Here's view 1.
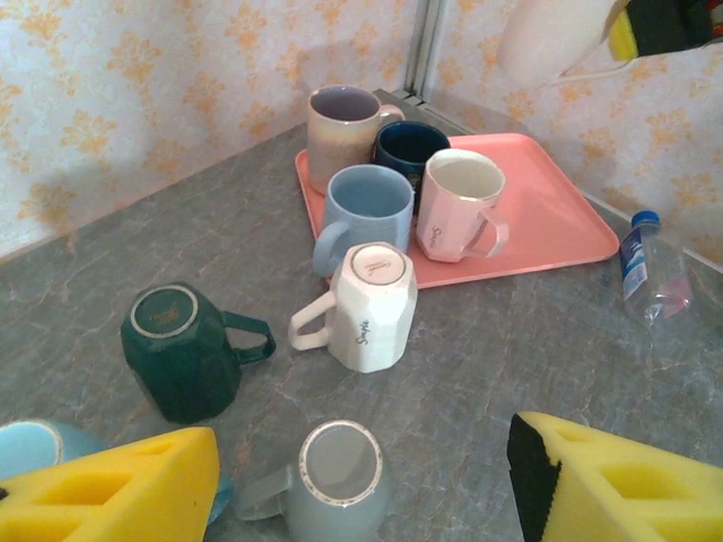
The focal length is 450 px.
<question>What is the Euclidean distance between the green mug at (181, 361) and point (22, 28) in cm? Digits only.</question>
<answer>33.6</answer>
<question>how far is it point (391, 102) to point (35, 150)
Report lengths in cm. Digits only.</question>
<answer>52.6</answer>
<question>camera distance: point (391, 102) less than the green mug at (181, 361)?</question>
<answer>No</answer>
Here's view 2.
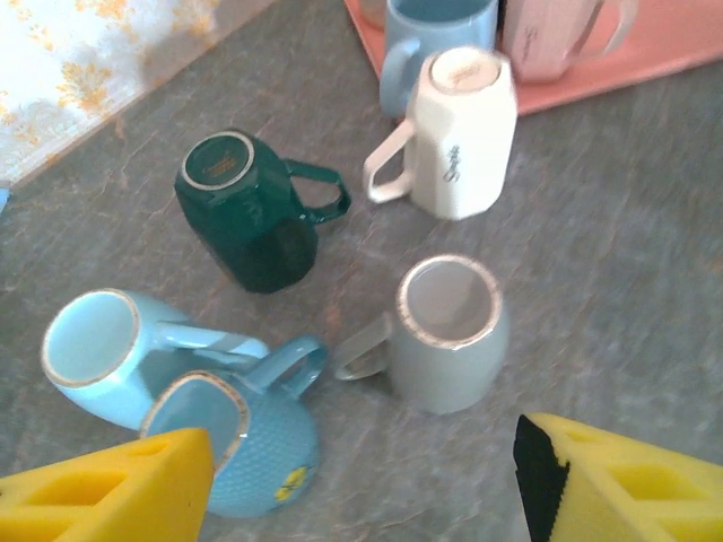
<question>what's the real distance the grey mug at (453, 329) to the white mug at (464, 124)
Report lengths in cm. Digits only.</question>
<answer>14.1</answer>
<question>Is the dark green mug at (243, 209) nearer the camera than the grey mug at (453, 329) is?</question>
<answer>No</answer>
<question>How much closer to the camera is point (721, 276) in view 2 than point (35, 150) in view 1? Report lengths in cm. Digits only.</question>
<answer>13.4</answer>
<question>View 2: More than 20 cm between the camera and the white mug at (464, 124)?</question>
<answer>Yes</answer>
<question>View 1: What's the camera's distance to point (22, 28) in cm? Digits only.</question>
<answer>39.2</answer>
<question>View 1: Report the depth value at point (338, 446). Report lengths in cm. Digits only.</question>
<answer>28.3</answer>
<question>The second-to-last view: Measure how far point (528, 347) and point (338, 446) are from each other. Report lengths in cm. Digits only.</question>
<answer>26.4</answer>
